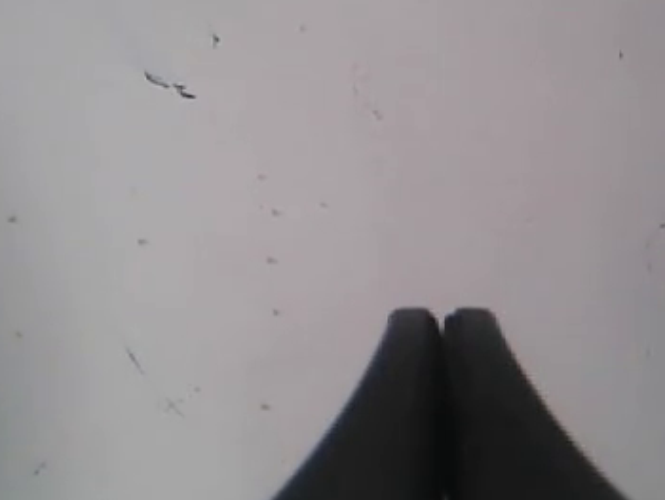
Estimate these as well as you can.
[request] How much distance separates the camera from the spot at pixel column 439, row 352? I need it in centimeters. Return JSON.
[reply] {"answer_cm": 10.3}
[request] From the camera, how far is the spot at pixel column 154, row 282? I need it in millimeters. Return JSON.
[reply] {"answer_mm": 242}
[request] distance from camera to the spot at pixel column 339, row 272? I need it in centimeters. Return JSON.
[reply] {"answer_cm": 23.8}
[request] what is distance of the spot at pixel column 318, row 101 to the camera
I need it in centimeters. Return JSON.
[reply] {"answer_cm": 23.7}
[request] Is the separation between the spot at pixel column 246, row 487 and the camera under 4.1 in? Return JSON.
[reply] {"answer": false}
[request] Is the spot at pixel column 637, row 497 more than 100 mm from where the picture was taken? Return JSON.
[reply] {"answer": true}
